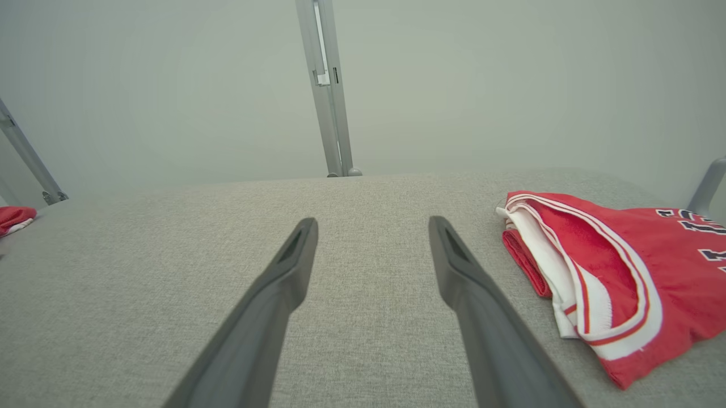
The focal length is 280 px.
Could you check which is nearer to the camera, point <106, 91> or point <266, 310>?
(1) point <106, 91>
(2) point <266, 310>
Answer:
(2) point <266, 310>
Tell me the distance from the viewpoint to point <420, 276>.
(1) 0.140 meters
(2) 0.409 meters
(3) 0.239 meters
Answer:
(3) 0.239 meters
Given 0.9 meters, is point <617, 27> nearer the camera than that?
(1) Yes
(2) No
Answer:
(1) Yes
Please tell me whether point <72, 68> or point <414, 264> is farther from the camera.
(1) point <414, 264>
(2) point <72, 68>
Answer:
(2) point <72, 68>
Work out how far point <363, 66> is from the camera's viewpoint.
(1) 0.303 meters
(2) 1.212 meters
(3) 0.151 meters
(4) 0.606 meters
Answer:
(4) 0.606 meters
